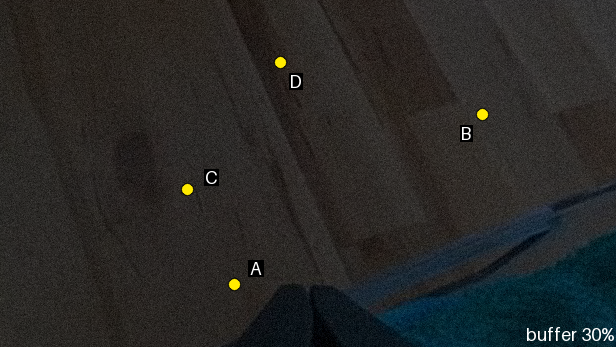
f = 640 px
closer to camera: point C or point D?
point C
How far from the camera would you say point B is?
31.3 cm
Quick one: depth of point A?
24.6 cm
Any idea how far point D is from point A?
10.9 cm
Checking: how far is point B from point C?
14.5 cm
